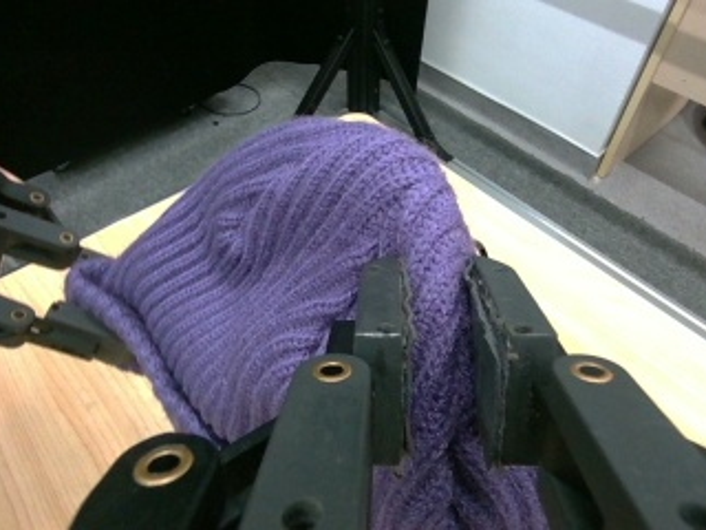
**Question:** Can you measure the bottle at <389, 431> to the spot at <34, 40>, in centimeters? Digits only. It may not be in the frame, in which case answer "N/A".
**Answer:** N/A

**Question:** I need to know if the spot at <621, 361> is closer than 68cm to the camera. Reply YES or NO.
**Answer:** YES.

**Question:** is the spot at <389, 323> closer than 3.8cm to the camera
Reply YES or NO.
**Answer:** NO.

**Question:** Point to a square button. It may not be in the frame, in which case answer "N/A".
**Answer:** N/A

